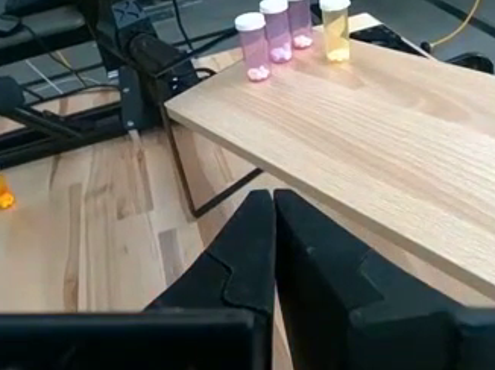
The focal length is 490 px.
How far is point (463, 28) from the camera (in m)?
2.555
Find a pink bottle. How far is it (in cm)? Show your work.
Position in the image: (249, 23)
Edges: (249, 14), (255, 80)
Size in the image = √((255 - 249)² + (80 - 14)²) = 66 px
True size ≈ 6.3 cm
Distance = focal length · true size / size in the image = 490 · 6.3 / 66 = 46.8 cm
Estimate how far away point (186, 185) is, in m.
0.544
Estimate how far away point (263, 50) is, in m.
0.463
